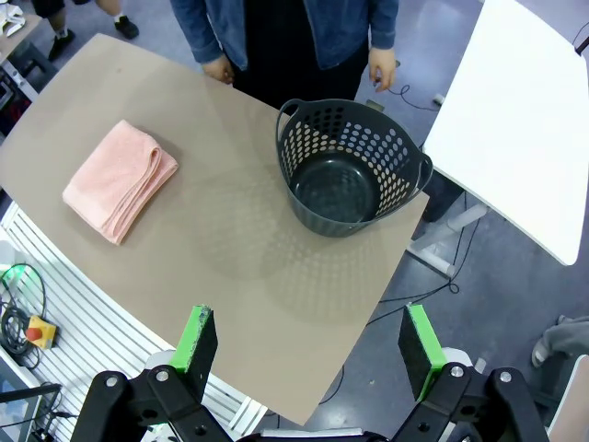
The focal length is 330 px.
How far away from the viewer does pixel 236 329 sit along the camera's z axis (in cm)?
66.5

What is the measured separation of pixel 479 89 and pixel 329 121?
614mm

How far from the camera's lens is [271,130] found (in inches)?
31.16

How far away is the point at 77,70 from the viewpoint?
2.731ft

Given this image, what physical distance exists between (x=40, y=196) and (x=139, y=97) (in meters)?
0.391

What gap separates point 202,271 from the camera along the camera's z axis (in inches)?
27.28

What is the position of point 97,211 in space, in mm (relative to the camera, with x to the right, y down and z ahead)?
(-445, -36, 655)

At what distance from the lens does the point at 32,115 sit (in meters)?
0.785

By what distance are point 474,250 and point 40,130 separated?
6.707 feet

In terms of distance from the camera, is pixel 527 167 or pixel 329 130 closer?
pixel 329 130

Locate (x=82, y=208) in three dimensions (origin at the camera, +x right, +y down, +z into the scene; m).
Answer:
(-0.488, -0.043, 0.654)

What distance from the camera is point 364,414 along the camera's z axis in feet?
4.791

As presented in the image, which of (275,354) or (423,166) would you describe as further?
(275,354)

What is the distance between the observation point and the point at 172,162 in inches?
28.56

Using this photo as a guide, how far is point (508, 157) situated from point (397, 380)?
1.203 metres

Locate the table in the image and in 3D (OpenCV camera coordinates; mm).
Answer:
(244,207), at (-114, -44, 735)

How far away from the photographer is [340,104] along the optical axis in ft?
1.957
